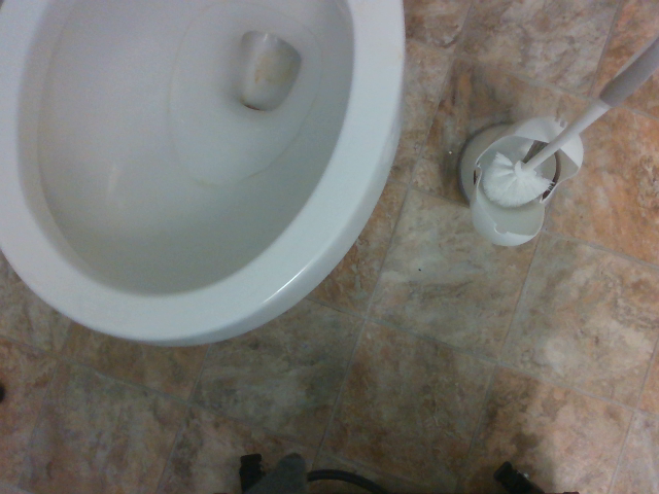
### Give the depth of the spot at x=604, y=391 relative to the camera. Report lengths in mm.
Roughly 848 millimeters.

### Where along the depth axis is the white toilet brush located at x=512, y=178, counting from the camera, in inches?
It's 28.4 inches away.

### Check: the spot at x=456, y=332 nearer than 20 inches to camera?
No

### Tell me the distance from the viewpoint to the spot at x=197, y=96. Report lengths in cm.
Its depth is about 67.2 centimeters.

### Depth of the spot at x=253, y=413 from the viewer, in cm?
Looks like 86.5 centimeters.

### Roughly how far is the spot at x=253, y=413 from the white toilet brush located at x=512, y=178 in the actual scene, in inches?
Roughly 18.3 inches in a straight line.

